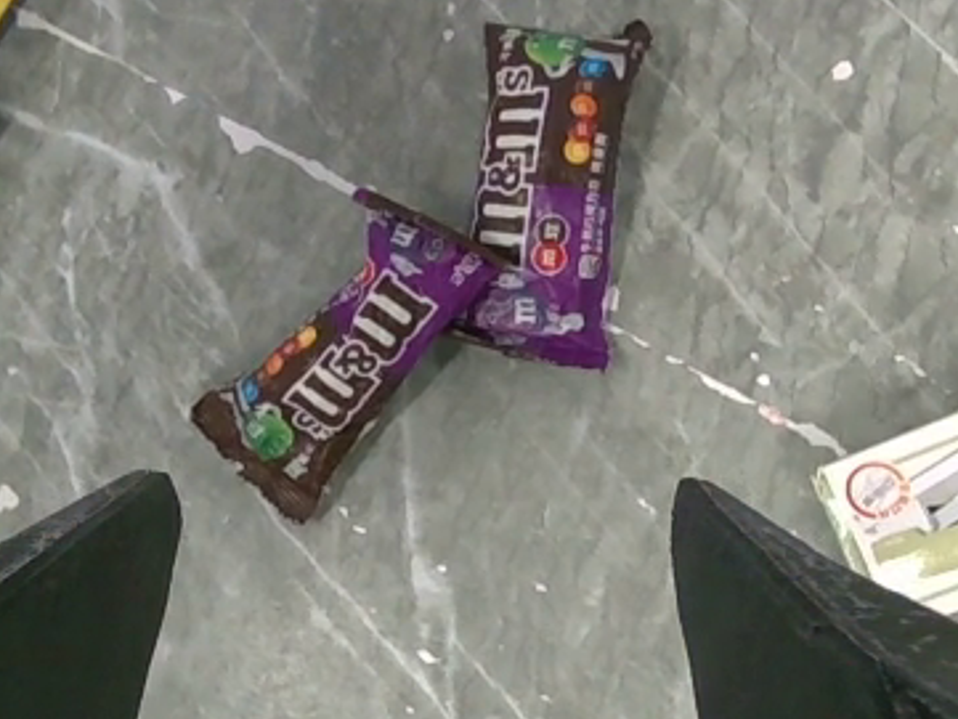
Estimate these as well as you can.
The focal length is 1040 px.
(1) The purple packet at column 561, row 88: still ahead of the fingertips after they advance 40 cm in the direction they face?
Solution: nope
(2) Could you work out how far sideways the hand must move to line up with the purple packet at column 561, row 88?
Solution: right by 3.0 cm
